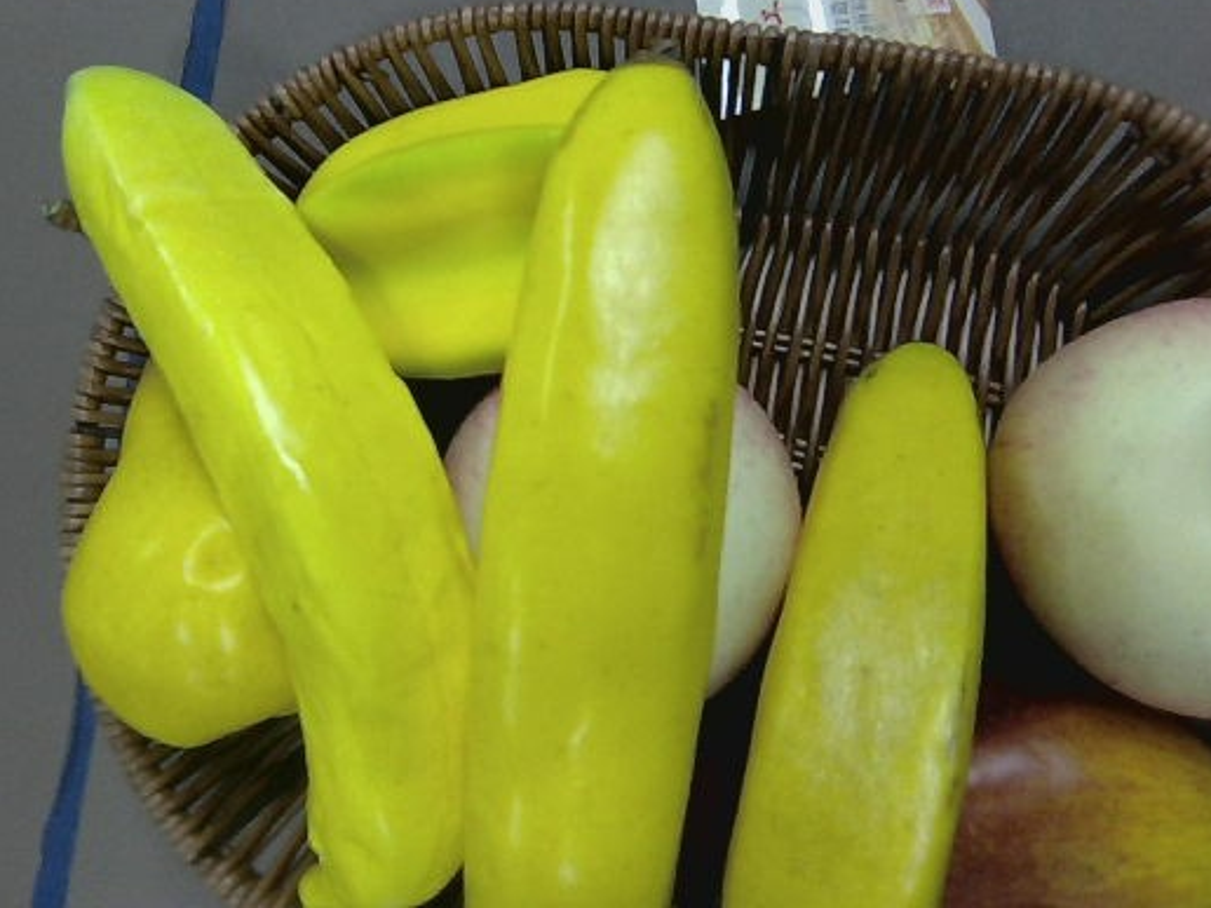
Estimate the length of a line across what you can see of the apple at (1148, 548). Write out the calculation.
True size ~ 7.6 cm
Opposite edges: (1148, 308), (1148, 705)
Size in the image = 705 - 308 = 397 px
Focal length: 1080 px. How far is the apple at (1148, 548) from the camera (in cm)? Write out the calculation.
Depth = focal length * true size / size in the image = 1080 * 7.6 / 397 = 20.7 cm
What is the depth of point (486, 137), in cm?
21.5
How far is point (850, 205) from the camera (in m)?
0.264
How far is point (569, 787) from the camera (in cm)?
17.0
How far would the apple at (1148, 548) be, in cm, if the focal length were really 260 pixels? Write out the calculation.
Depth = focal length * true size / size in the image = 260 * 7.6 / 397 = 5.0 cm
